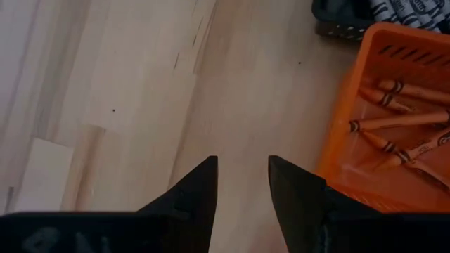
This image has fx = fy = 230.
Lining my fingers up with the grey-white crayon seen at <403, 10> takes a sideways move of 11.7 cm to the right.
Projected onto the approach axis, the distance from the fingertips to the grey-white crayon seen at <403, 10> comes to 8.6 cm.
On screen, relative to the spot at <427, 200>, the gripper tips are higher.
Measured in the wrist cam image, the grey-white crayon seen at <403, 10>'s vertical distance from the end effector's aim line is 8.0 cm up.
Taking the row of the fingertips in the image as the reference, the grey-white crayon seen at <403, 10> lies above it.
